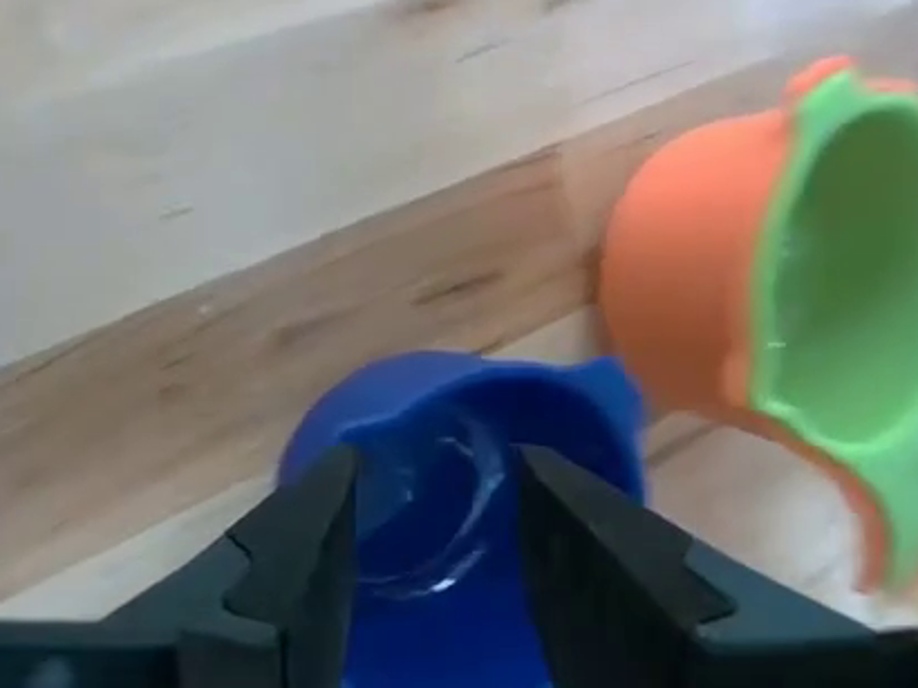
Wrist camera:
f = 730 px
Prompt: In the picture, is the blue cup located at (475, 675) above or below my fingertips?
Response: below

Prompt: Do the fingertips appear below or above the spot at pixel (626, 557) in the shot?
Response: above

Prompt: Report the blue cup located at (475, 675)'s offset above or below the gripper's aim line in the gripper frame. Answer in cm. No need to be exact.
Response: 6 cm down

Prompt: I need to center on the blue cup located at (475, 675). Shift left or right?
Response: right

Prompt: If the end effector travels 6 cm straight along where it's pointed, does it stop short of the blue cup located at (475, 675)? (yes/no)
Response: no

